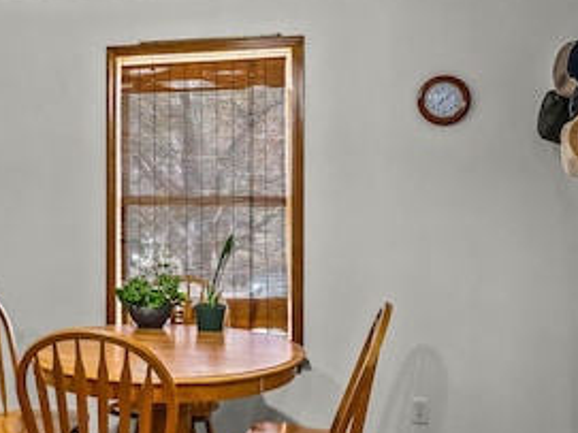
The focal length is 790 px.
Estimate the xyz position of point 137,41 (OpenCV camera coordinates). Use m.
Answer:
(-0.75, -0.86, 3.83)

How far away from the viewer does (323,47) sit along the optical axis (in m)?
3.73

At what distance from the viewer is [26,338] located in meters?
3.85

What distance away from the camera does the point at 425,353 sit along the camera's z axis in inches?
145

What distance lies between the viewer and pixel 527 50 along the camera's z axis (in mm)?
3636

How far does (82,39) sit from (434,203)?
1.87 m

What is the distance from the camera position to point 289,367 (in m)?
2.70

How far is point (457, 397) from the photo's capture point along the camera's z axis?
12.0 ft

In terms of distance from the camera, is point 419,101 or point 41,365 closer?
point 41,365

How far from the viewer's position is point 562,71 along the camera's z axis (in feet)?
10.8

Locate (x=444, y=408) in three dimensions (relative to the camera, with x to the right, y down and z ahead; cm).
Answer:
(67, 86, 368)

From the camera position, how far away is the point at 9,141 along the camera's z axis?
3.91 meters

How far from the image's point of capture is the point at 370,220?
3.71 meters

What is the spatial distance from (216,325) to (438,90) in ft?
4.71

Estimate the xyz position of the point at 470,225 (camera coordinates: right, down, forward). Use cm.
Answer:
(77, 4, 367)

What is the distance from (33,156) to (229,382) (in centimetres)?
203

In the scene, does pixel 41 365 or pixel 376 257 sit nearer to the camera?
pixel 41 365

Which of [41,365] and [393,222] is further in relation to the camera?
[393,222]

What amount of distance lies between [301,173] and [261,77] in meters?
0.50

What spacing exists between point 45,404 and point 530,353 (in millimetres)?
2289

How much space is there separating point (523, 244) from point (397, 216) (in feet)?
1.74
